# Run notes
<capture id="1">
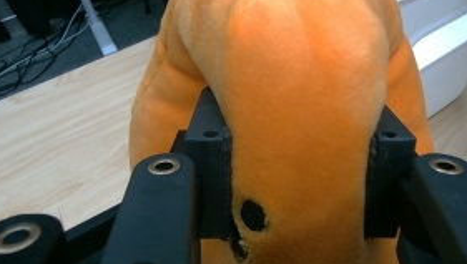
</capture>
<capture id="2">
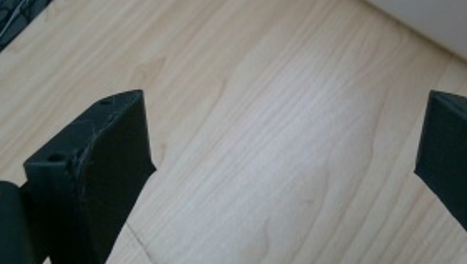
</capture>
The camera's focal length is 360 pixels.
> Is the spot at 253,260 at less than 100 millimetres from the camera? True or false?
false
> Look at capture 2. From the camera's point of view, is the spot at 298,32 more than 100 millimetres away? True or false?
true
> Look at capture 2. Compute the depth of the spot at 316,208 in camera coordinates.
about 206 millimetres
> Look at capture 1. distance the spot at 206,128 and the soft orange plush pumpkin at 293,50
about 26 millimetres
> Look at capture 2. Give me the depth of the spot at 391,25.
about 228 millimetres
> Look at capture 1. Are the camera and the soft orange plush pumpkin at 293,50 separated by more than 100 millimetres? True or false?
false
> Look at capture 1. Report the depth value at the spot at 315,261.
about 85 millimetres
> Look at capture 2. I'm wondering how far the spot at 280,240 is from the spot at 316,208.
about 28 millimetres
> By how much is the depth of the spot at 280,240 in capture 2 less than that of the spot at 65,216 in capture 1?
95 millimetres
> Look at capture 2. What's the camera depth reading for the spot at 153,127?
about 277 millimetres
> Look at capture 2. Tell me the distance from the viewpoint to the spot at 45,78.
about 350 millimetres
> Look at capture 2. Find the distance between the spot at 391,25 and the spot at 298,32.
about 63 millimetres
